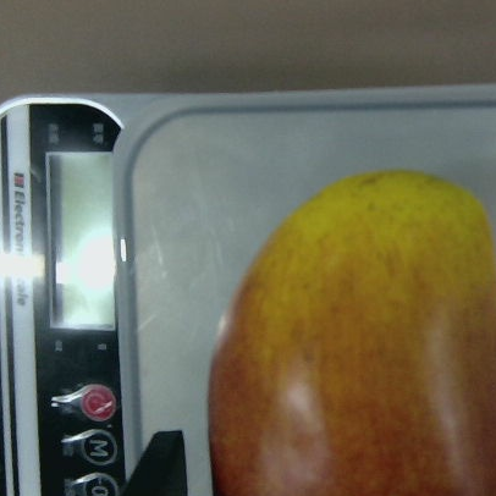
**Question:** What distance is the glossy mango @ (362, 412) from the robot's fingertips?
(A) 6 centimeters (B) 4 centimeters
**Answer:** (A)

